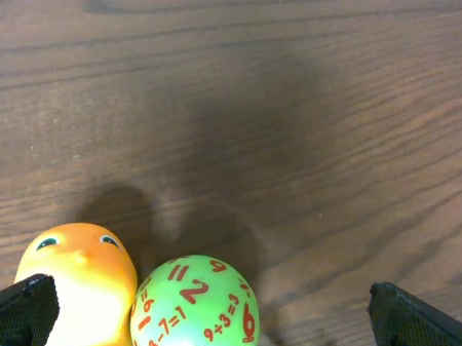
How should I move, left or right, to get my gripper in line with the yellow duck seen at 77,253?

Left.

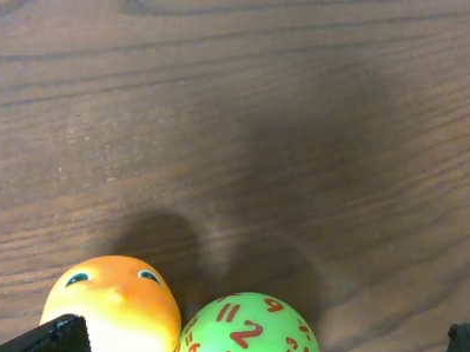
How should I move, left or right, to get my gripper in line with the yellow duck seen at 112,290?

Left.

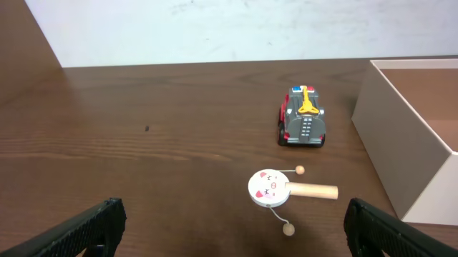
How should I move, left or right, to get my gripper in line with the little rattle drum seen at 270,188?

Right.

